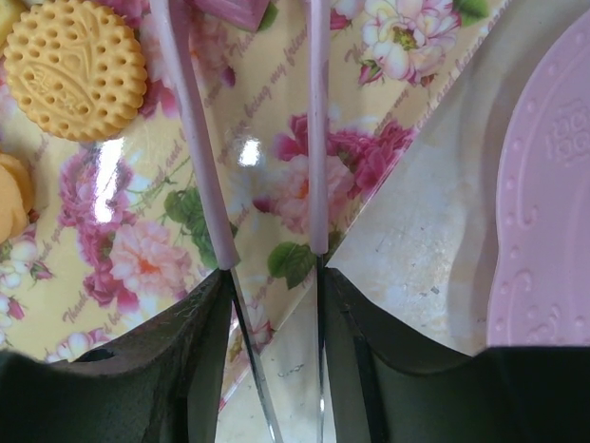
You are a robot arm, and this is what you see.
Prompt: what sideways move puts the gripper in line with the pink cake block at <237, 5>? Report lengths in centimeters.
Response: 1.2 centimeters to the left.

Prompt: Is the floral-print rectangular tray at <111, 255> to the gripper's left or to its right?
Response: Left.

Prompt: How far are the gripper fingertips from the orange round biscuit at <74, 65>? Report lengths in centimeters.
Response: Roughly 9.9 centimeters.

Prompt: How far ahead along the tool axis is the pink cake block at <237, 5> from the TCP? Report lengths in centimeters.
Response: Roughly 5.3 centimeters.

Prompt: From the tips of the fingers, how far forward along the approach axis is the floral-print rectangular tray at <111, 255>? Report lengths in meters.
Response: Roughly 0.011 meters.

